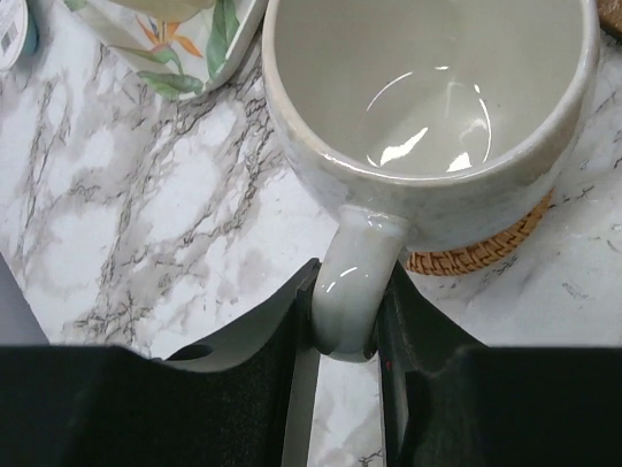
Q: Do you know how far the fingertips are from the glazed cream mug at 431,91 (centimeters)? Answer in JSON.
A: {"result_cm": 7.3}
